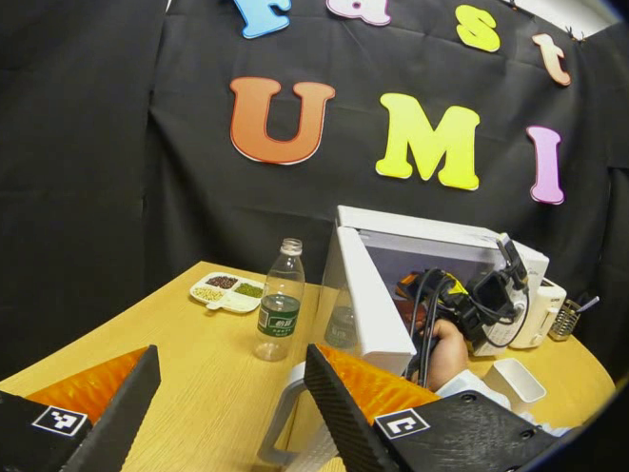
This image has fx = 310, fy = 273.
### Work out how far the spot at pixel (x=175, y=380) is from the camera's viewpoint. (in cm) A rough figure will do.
Estimated at 34 cm.

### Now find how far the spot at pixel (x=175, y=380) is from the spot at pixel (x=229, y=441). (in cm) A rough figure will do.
About 13 cm, straight-line.

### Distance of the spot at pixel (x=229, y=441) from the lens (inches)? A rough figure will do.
Its depth is about 10 in.

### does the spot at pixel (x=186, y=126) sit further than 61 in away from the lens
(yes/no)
no

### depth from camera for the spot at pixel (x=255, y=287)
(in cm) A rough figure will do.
68 cm.

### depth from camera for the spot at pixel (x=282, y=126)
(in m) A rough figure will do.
That's 0.81 m.

